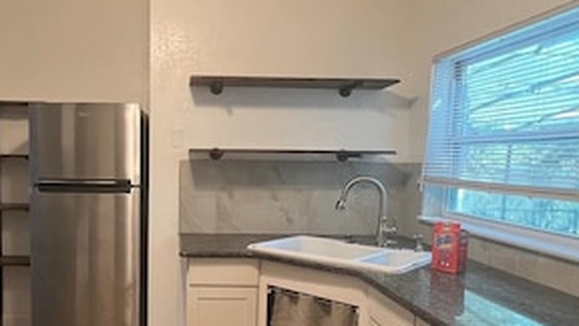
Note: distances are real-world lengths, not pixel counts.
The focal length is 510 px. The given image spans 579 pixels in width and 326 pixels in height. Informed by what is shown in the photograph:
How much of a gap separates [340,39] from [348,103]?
1.29 ft

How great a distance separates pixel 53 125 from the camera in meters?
2.96

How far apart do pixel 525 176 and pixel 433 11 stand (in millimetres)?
1195

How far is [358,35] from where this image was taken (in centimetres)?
333

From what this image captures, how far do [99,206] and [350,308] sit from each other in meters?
1.67

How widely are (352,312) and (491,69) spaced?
1370 mm

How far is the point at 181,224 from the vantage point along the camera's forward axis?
312 centimetres

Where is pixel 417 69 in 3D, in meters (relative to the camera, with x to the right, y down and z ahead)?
(0.71, -0.54, 3.31)

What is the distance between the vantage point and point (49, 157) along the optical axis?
9.69ft

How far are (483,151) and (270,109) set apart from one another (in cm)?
119

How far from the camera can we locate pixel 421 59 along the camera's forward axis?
327 cm

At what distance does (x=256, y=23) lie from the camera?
125 inches

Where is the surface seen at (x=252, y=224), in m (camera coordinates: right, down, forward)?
(-0.26, 0.40, 3.20)

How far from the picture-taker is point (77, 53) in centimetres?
359

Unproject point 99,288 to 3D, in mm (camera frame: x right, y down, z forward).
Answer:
(-1232, 811, 3034)

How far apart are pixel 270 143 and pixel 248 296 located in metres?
1.01

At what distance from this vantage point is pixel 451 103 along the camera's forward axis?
3.06m

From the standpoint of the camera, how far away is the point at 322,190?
329 centimetres
